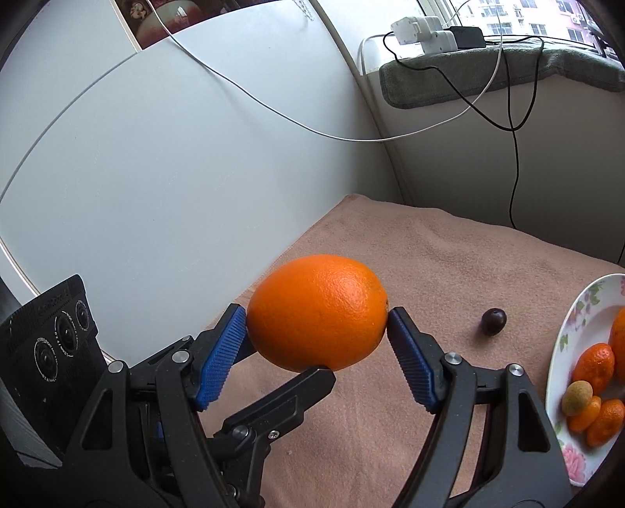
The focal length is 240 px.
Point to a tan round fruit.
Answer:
(577, 398)

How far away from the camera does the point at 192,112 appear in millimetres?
241

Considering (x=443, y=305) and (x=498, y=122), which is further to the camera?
(x=498, y=122)

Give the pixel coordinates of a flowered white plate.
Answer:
(563, 351)

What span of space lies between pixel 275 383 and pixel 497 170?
0.424 meters

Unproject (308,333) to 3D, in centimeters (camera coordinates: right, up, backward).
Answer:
(-0.2, -3.6, -9.6)

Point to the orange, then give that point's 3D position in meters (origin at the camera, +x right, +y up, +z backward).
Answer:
[318,312], at (0.002, -0.027, -0.097)

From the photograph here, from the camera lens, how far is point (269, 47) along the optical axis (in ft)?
0.870

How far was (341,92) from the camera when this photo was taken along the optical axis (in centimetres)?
36.4

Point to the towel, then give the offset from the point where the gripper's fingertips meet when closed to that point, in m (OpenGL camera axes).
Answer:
(429, 273), offset (0.121, 0.008, -0.104)

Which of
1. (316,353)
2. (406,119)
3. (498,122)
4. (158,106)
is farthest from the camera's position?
(406,119)

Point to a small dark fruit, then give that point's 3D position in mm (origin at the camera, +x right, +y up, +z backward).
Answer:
[494, 321], at (143, -59, -145)

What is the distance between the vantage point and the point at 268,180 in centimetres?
33.2

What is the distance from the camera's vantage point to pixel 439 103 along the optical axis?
0.292 metres

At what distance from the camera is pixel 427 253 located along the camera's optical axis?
25.3 centimetres

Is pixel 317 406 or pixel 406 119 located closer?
pixel 317 406

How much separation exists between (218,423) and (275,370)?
98mm

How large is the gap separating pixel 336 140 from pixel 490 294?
33.2cm

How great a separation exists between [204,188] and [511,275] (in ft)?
1.197

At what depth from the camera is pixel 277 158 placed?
33.1 cm

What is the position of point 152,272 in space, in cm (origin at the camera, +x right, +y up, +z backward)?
(-21.0, -3.3, -26.1)

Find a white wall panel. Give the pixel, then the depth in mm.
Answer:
(156, 176), 237 mm

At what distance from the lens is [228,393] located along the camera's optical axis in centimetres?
23.0
